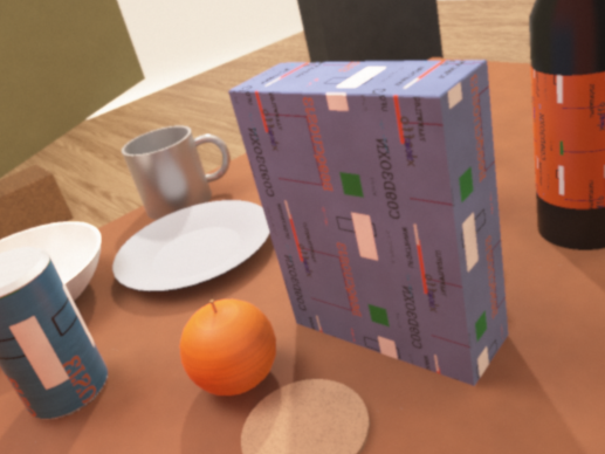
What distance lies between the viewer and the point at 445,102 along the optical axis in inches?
12.11

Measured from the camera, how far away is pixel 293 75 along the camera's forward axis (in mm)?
398

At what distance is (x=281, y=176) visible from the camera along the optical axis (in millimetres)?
413

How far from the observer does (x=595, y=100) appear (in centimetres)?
43.3

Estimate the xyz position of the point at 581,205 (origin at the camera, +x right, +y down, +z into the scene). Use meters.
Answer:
(0.221, -0.017, 0.478)

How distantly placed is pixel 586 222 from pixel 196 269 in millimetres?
360

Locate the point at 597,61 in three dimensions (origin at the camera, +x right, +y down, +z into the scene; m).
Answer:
(0.206, -0.116, 0.419)

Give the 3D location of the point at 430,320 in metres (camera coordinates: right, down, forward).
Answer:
(0.083, 0.061, 0.393)

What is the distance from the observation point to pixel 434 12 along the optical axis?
6.192ft

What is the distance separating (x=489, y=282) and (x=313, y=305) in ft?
0.463

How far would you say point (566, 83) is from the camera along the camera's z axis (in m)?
0.435

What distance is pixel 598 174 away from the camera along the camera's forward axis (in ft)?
1.514

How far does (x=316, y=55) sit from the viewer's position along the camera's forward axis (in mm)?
1703

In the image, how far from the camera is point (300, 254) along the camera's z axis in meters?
0.446
